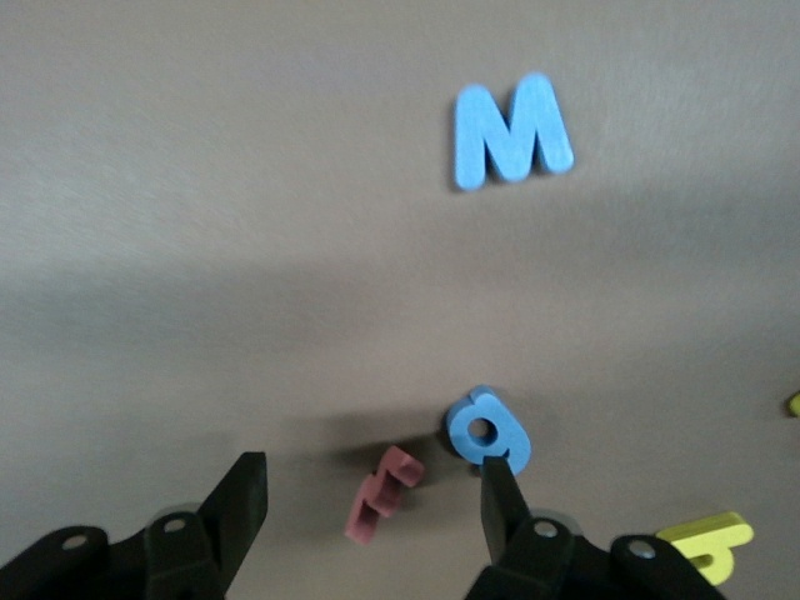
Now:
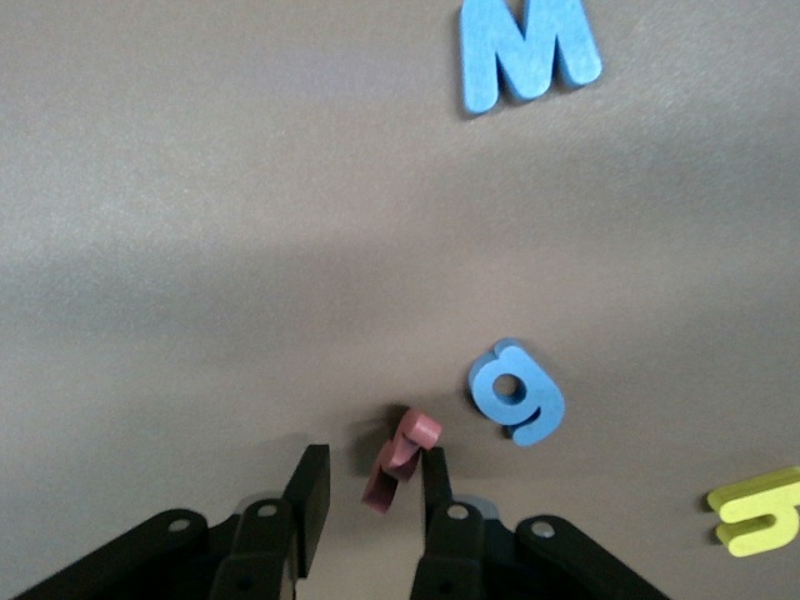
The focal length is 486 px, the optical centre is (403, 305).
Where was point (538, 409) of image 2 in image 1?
[507, 451]
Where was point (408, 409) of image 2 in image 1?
[388, 446]
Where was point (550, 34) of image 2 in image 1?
[531, 129]
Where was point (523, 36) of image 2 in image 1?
[508, 129]
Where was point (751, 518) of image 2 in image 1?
[693, 557]
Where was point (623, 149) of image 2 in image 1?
[590, 226]
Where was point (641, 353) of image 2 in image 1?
[600, 404]
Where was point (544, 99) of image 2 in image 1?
[524, 181]
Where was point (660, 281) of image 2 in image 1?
[618, 342]
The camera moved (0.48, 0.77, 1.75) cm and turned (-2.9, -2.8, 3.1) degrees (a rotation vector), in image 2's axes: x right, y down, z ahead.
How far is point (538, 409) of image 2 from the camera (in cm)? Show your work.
Match in image 1: (507, 451)
Lens distortion: small
Without the rotation = (507, 451) rotated by (2.9, 2.8, -3.1) degrees = (538, 420)
Disparity in y = 420 - 409 = 11 px
Pixels from centre = 420 - 305 = 115 px
Depth = (focal length × move down - pixels from centre × move ahead) / disparity = (486 × 0.77 - 115 × 1.75) / 11 = (374.22 - 201.25) / 11 = 172.97 / 11 = 15.7 cm
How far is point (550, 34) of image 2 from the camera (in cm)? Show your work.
Match in image 1: (531, 129)
Lens distortion: small
Without the rotation = (531, 129) rotated by (2.9, 2.8, -3.1) degrees = (549, 90)
Disparity in y = 90 - 34 = 56 px
Pixels from centre = 90 - 305 = -215 px
Depth = (focal length × move down - pixels from centre × move ahead) / disparity = (486 × 0.77 - (-215) × 1.75) / 56 = (374.22 - (-376.25)) / 56 = 750.47 / 56 = 13.4 cm
